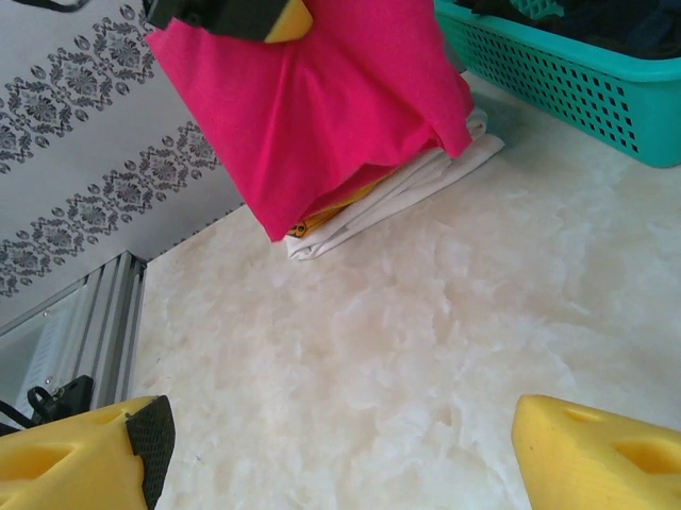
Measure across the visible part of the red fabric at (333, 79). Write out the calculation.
True span ≈ 17.0 cm
Opposite edges: (208, 139), (440, 30)
Span in the image = √((440 - 208)² + (139 - 30)²) = 256 px
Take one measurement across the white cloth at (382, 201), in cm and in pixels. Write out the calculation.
True span ≈ 21.1 cm
Opposite edges: (298, 258), (484, 134)
Span in the image = √((484 - 298)² + (258 - 134)²) = 224 px
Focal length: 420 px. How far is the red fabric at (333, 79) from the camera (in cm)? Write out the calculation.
Distance = focal length × true span / span in the image = 420 × 17.0 / 256 = 27.9 cm
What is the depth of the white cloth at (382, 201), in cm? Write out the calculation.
Distance = focal length × true span / span in the image = 420 × 21.1 / 224 = 39.6 cm
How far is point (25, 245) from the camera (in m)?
0.562
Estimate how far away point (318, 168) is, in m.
0.321
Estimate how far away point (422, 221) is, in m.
0.375
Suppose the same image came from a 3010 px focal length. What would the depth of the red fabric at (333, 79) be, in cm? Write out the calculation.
Distance = focal length × true span / span in the image = 3010 × 17.0 / 256 = 199.9 cm
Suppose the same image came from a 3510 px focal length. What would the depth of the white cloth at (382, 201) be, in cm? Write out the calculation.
Distance = focal length × true span / span in the image = 3510 × 21.1 / 224 = 330.6 cm
